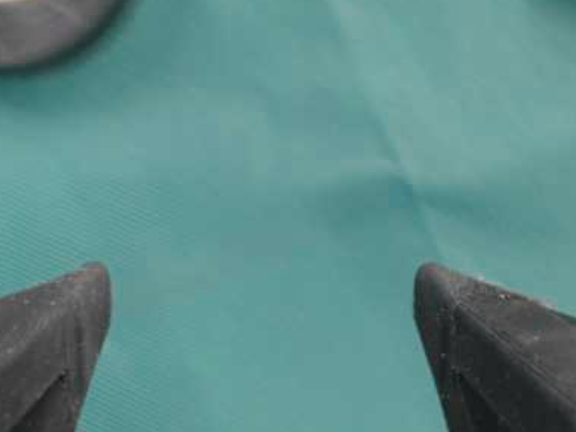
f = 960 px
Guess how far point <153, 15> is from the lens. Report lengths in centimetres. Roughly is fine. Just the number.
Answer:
26
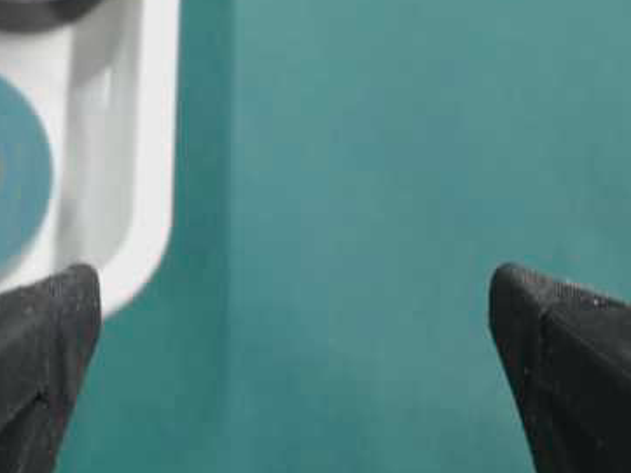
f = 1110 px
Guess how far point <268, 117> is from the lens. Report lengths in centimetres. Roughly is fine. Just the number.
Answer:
35
